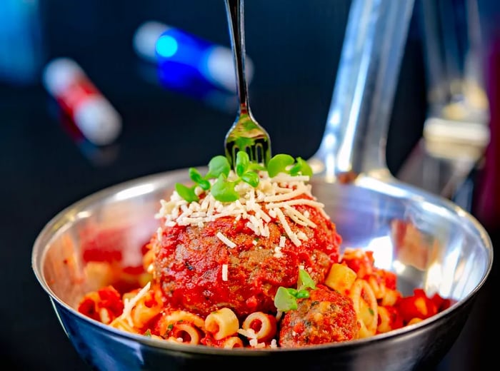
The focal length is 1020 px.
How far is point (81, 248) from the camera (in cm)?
59.1
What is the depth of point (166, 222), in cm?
53.6
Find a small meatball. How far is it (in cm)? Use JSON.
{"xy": [319, 319], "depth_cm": 48.4}
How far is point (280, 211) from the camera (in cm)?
52.1
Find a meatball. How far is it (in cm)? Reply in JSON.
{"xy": [241, 264], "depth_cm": 51.0}
